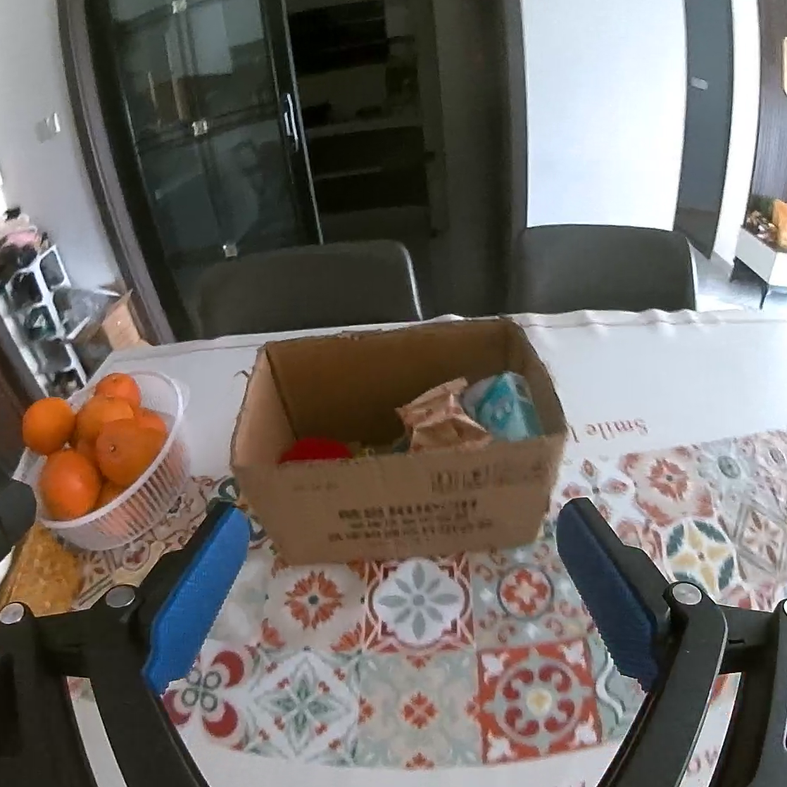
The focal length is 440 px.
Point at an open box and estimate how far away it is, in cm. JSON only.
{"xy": [402, 471], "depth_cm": 28.4}
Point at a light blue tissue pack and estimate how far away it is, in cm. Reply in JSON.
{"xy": [503, 405], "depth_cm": 34.1}
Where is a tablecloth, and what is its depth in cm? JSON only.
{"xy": [712, 521], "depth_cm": 34.7}
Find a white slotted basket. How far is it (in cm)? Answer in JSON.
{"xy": [141, 498], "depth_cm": 38.1}
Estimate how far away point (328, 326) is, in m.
0.694
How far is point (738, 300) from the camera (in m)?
2.029
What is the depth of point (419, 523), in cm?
32.9
